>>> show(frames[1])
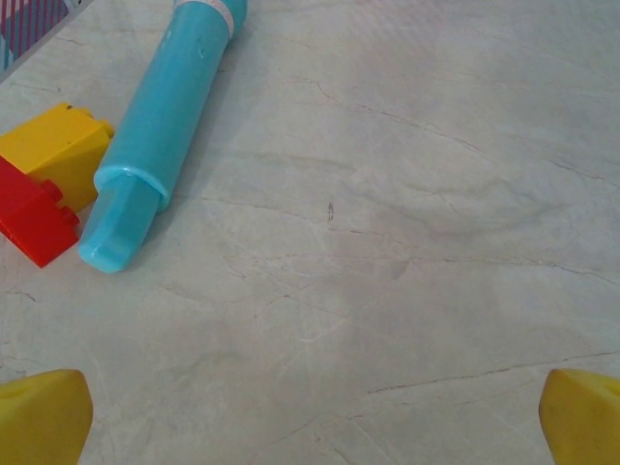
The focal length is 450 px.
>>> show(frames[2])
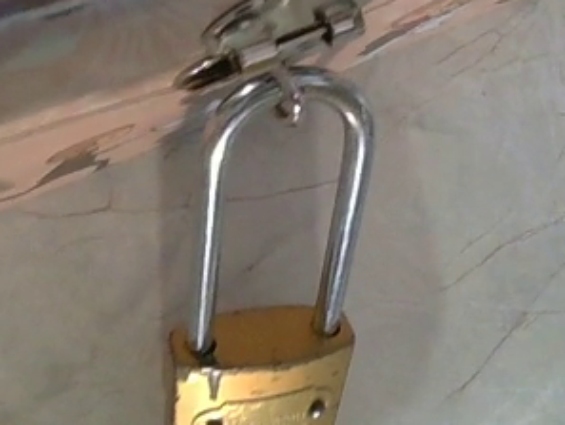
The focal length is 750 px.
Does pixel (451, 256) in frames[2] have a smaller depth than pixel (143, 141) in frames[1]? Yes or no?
Yes
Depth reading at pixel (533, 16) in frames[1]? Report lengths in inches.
Approximately 12.3 inches
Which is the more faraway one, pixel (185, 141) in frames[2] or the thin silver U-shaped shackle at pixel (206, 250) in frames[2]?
Pixel (185, 141) in frames[2]
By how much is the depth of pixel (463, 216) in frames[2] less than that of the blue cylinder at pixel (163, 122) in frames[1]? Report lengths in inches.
1.7 inches
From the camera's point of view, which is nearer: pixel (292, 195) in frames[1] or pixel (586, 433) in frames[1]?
Pixel (586, 433) in frames[1]
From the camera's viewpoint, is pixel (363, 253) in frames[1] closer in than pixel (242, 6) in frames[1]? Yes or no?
Yes
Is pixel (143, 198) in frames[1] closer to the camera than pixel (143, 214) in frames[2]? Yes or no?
No
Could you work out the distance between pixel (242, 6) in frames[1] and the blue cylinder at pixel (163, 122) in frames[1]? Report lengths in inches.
Approximately 5.0 inches
